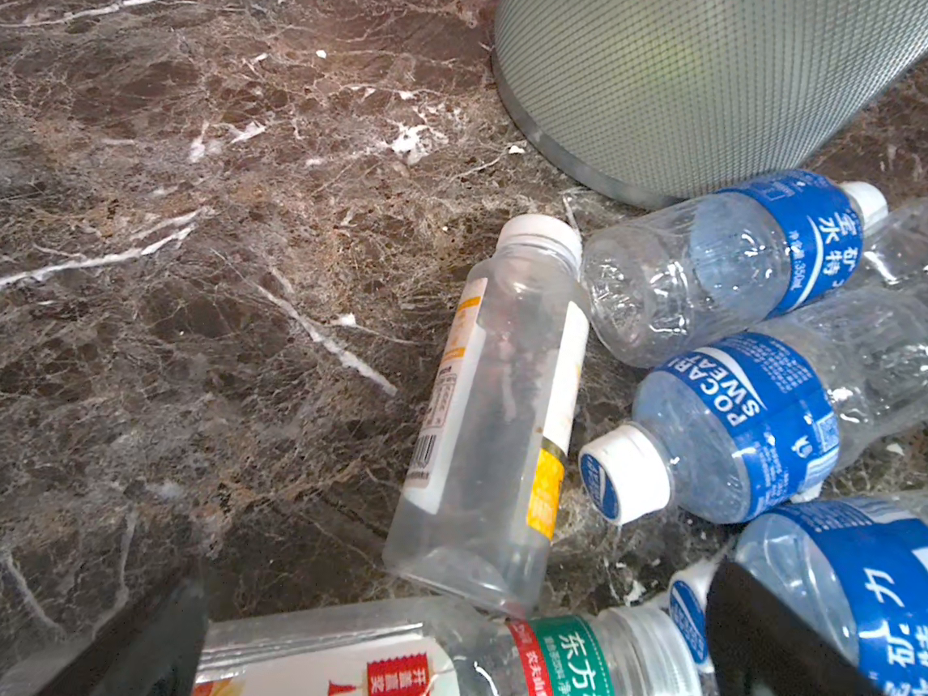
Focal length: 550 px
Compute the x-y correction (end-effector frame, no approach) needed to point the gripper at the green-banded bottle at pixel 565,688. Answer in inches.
right by 1.4 inches, down by 3.6 inches
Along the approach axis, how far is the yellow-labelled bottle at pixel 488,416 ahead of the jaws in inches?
3.8 inches
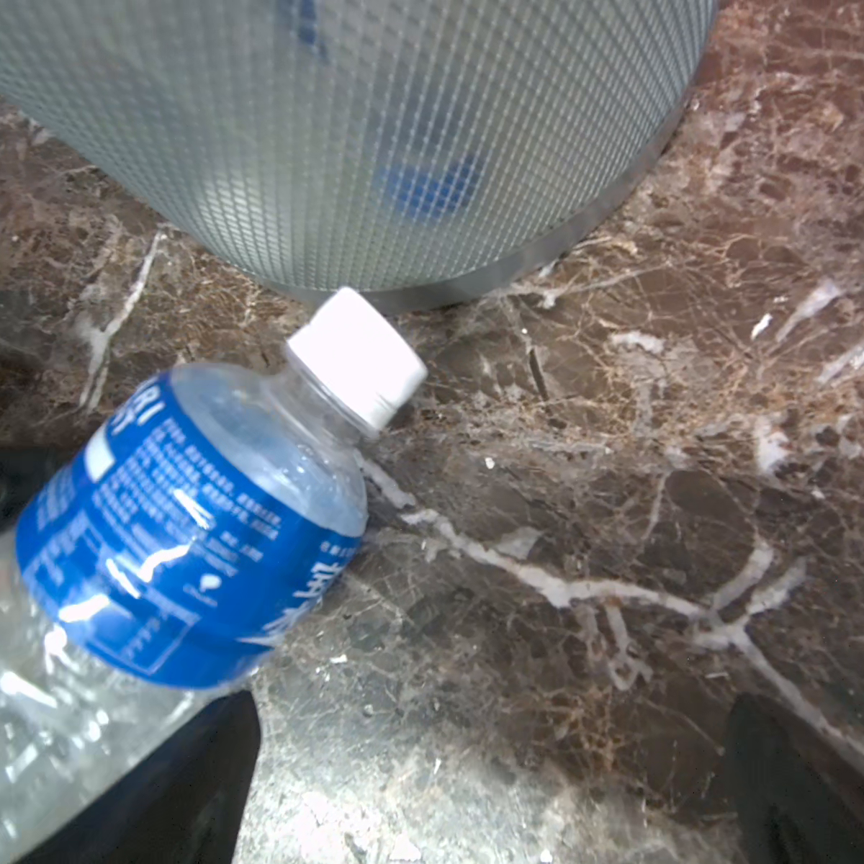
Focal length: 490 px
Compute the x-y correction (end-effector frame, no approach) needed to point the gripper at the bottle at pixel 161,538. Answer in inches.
left by 2.5 inches, up by 1.2 inches
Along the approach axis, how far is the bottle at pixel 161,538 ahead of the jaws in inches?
0.6 inches
